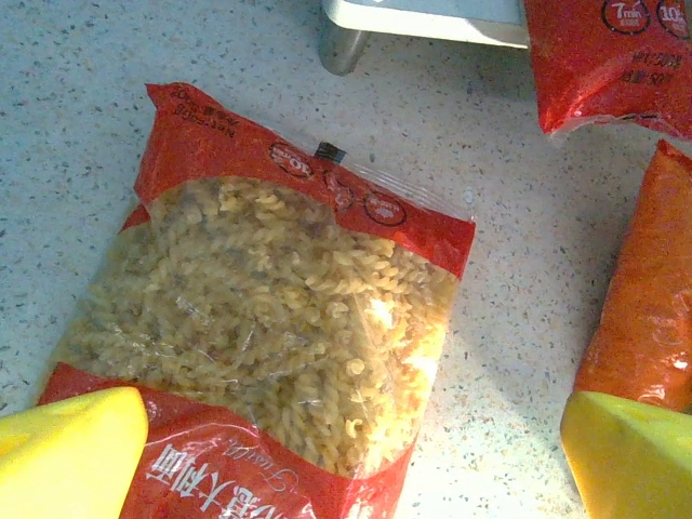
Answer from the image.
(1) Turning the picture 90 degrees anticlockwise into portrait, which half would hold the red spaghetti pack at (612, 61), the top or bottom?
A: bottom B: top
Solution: B
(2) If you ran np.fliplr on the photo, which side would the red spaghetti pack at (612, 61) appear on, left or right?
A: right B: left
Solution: B
